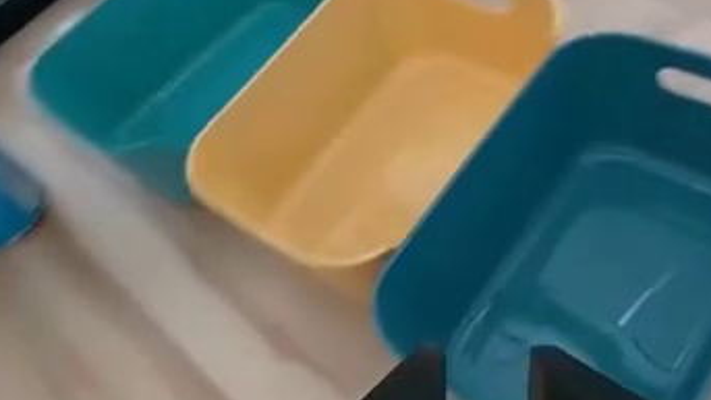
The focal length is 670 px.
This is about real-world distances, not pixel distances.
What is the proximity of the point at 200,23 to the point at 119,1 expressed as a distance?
6.4 cm

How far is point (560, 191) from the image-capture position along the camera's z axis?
1.254 ft

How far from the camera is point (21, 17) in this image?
67.1cm

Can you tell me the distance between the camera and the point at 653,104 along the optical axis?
350mm

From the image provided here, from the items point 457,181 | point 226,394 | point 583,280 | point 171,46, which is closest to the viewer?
point 457,181

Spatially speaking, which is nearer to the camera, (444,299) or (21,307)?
(444,299)

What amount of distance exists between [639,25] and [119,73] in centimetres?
37.4

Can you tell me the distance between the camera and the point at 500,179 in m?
0.344

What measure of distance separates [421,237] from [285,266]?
0.137 metres

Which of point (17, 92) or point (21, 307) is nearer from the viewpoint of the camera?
point (21, 307)

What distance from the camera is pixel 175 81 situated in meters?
0.554

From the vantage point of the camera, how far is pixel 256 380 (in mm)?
382

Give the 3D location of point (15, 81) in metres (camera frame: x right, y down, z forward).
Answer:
(-0.294, -0.101, 0.626)

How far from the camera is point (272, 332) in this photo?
0.397 metres

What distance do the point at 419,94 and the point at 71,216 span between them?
266mm

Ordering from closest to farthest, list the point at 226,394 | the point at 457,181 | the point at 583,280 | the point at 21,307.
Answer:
1. the point at 457,181
2. the point at 583,280
3. the point at 226,394
4. the point at 21,307

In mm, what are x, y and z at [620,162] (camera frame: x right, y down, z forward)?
(155, -22, 380)

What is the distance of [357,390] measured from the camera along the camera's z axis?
35.9cm

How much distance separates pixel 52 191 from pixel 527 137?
0.363 meters

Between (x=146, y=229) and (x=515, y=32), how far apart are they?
27.7 centimetres

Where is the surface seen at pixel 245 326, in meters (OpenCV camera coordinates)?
(-0.065, 0.076, 0.405)

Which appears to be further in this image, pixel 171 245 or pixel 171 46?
pixel 171 46

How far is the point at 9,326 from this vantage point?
0.465 meters
